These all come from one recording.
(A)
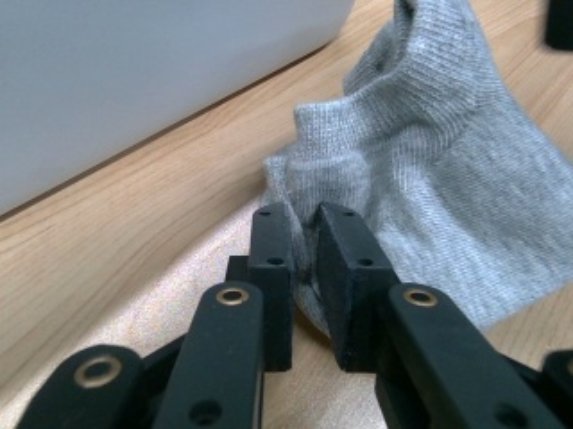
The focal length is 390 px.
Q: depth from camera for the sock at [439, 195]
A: The distance between the lens and the sock at [439, 195] is 0.093 m.
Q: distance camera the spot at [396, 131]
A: The z-distance from the camera to the spot at [396, 131] is 0.095 m.
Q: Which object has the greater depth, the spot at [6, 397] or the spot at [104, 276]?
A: Of the spot at [6, 397] and the spot at [104, 276], the more distant from the viewpoint is the spot at [104, 276].
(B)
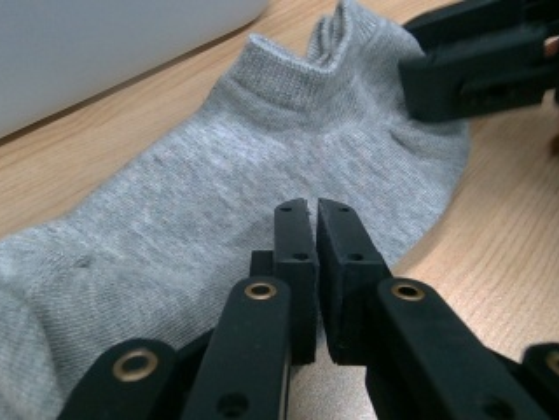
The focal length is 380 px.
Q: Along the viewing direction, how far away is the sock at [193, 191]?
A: The sock at [193, 191] lies at roughly 0.103 m from the camera.
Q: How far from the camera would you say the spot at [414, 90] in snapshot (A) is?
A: From where the picture was taken, the spot at [414, 90] in snapshot (A) is about 0.089 m away.
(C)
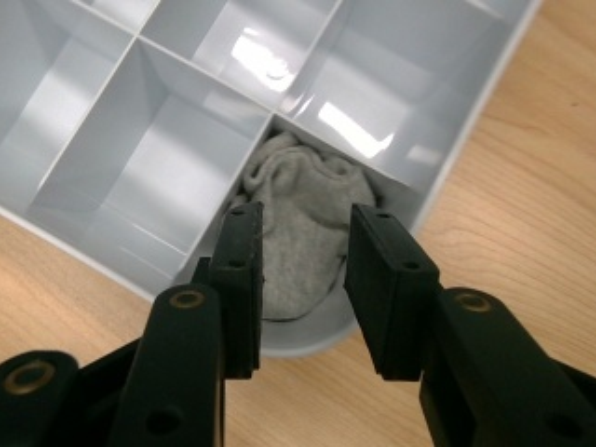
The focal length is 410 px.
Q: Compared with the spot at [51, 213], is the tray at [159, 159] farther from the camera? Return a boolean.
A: True
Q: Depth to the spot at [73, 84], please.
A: In camera coordinates, the spot at [73, 84] has a depth of 0.203 m.
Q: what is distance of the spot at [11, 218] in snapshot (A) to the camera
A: Measured from the camera, the spot at [11, 218] in snapshot (A) is 0.109 m away.
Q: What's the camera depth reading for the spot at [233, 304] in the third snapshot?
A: The camera is separated from the spot at [233, 304] in the third snapshot by 0.076 m.
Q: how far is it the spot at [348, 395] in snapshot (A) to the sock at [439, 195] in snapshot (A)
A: In the real scene, the spot at [348, 395] in snapshot (A) and the sock at [439, 195] in snapshot (A) are separated by 0.056 m, point to point.
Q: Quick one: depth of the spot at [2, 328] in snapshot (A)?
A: The spot at [2, 328] in snapshot (A) is at a depth of 0.093 m.
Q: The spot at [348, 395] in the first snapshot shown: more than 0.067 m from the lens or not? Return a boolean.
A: True
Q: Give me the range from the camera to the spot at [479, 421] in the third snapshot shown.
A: The image puts the spot at [479, 421] in the third snapshot shown at a depth of 0.056 m.
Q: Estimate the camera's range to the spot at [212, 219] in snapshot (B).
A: The spot at [212, 219] in snapshot (B) lies at roughly 0.101 m from the camera.
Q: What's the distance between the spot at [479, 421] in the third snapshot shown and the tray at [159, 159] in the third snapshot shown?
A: The spot at [479, 421] in the third snapshot shown and the tray at [159, 159] in the third snapshot shown sit about 0.186 m from each other.
